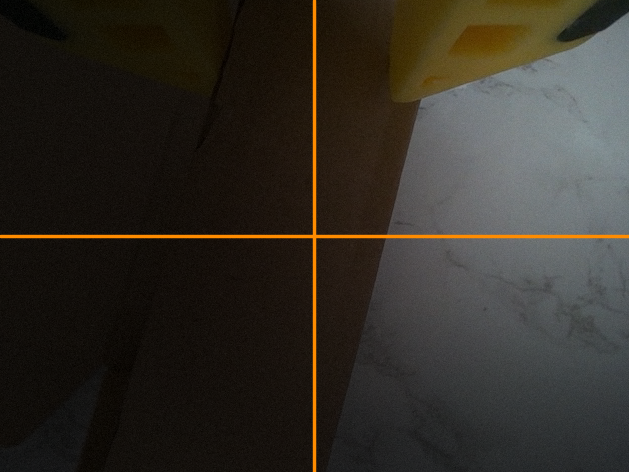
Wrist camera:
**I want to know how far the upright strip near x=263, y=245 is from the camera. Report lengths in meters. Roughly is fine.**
roughly 0.09 metres

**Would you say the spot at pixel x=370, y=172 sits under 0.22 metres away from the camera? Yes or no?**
yes

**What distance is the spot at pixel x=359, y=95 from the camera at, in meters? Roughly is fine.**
roughly 0.09 metres

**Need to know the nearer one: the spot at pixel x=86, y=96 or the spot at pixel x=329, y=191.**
the spot at pixel x=329, y=191

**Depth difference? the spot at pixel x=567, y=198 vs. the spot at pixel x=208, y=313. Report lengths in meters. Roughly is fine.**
roughly 0.17 metres

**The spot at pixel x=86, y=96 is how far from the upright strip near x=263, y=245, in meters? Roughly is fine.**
roughly 0.21 metres

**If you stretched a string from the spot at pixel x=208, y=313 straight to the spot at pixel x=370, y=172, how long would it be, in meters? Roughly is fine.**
roughly 0.05 metres

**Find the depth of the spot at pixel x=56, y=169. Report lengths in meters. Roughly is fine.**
roughly 0.23 metres

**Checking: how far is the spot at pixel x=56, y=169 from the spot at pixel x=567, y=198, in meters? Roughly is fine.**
roughly 0.32 metres

